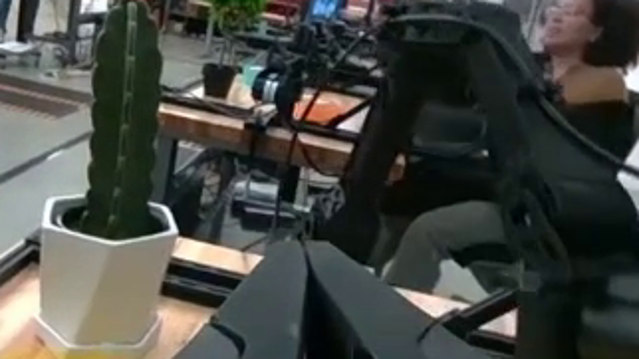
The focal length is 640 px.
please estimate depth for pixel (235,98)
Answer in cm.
Maybe 212.0 cm.
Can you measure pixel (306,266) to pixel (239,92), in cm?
Approximately 215.9 cm.
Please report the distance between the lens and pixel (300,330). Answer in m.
Roughly 0.077 m.
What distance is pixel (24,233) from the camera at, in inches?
Estimated at 107.8 in.
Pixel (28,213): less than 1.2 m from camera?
no
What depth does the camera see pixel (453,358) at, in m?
Somewhere near 0.068 m.
